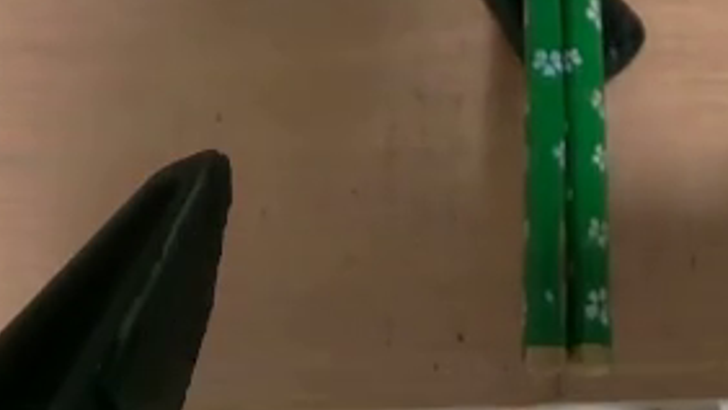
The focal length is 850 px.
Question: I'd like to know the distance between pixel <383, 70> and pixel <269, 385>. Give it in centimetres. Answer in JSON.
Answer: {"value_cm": 6.3}

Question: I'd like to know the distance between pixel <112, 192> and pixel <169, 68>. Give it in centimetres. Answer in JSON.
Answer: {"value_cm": 2.6}

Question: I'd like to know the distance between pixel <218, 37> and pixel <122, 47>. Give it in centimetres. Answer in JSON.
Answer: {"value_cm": 1.9}

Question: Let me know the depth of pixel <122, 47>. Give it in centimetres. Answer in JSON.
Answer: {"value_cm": 17.3}

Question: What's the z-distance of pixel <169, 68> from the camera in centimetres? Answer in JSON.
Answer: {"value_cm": 17.3}

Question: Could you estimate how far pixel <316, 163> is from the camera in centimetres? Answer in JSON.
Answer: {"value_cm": 16.5}

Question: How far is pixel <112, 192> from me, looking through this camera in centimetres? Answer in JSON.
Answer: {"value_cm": 17.1}

